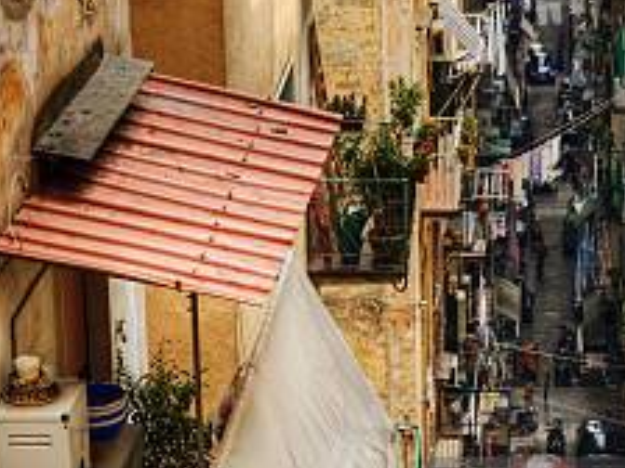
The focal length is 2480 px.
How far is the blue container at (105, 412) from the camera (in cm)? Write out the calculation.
Edges: (106, 381), (106, 441)
Real size ≈ 25.4 cm
Size in pixels = 441 − 381 = 60 px
Depth = focal length × real size / size in pixels = 2480 × 25.4 / 60 = 1049.9 cm
